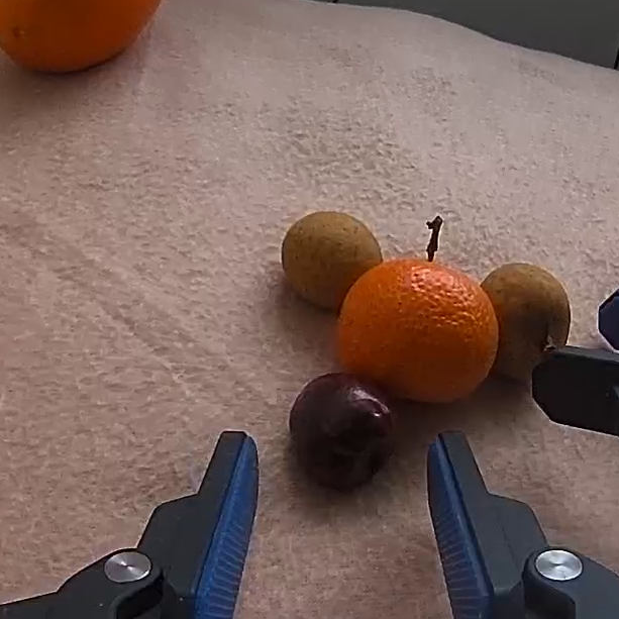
With respect to the brown round fruit at (331, 258), what is the relative position of the dark red cherry at (343, 429) along the camera's left/right, up/down and forward/back axes?
a. right 0.3 centimetres, up 3.6 centimetres, back 2.9 centimetres
b. right 0.3 centimetres, down 3.6 centimetres, back 2.9 centimetres
b. right 0.3 centimetres, down 3.6 centimetres, back 2.9 centimetres

Vertical direction only, in the image: which way is the dark red cherry from the small mandarin, up or down?
a. down
b. up
a. down

In which direction, left or right, would the small mandarin need to slide to be horizontally centred in this wrist-camera image?
a. right
b. left
b. left

Robot gripper fingers open to 1 centimetre: is the dark red cherry too wide to fit between them?
a. Yes
b. No
a. Yes

